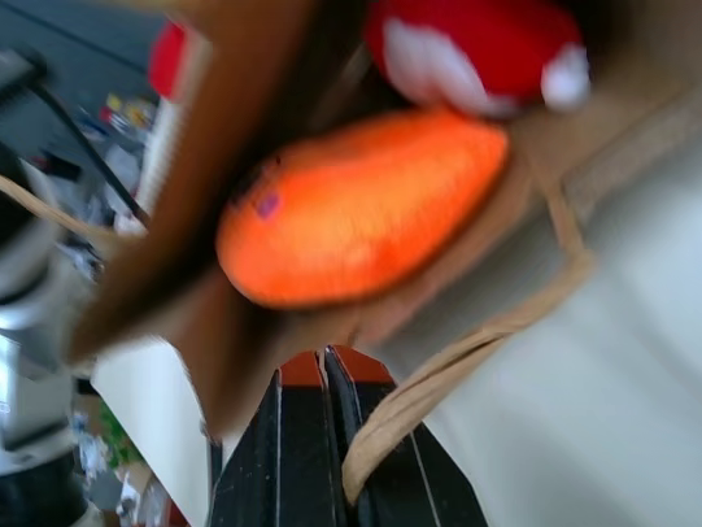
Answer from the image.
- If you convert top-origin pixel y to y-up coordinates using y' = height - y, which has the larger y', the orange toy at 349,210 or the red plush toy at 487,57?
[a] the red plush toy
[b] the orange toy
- [a]
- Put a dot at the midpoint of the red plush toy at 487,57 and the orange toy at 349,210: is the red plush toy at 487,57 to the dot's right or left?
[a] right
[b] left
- [a]
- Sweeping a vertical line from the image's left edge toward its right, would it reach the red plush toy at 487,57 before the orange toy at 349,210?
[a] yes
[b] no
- [b]
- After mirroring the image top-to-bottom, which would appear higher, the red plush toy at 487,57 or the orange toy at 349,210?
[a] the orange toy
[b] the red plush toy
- [a]
